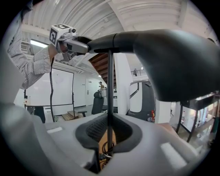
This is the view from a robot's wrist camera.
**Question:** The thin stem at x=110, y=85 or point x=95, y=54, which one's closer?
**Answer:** The thin stem at x=110, y=85.

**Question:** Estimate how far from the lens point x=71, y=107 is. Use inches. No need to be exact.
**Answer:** 100 in.

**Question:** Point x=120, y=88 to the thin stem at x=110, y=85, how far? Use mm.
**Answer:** 1153 mm.

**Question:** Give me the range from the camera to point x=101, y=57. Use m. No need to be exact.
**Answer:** 2.01 m.

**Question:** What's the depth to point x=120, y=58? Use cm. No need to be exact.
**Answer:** 157 cm.

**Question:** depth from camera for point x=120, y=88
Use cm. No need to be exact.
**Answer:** 123 cm.

